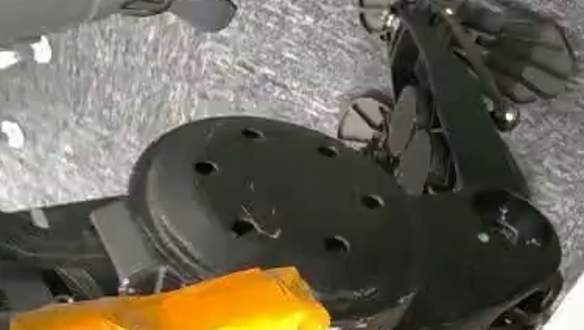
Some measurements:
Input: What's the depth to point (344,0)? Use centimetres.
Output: 75.2 centimetres, roughly.
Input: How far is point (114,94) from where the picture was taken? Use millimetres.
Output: 995 millimetres or so.
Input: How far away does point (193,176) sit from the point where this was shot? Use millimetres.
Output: It's about 238 millimetres away.
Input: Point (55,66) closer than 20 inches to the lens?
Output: No
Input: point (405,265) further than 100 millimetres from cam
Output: Yes
